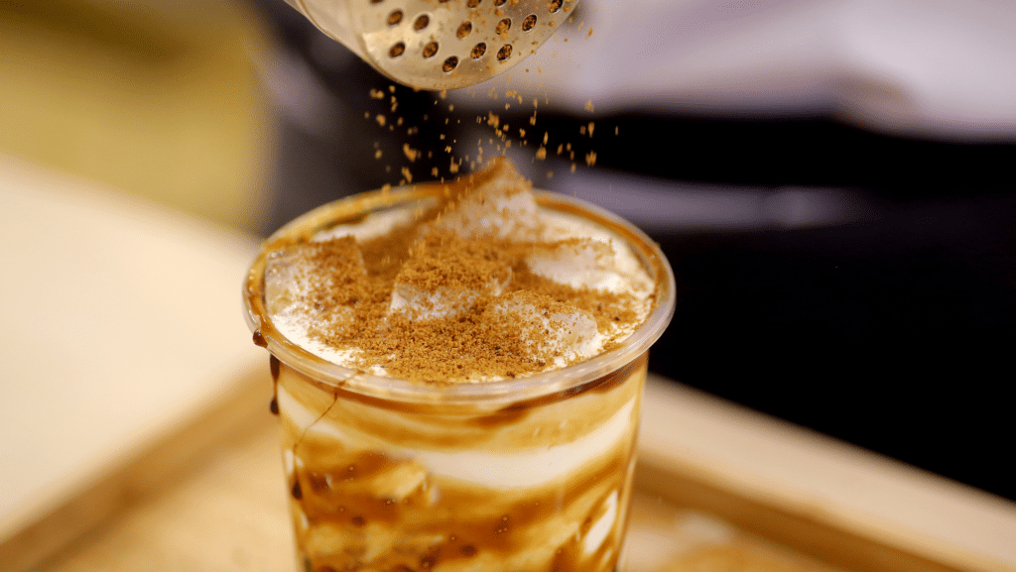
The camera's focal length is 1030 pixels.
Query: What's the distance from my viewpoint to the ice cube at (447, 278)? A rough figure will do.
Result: That's 22 cm.
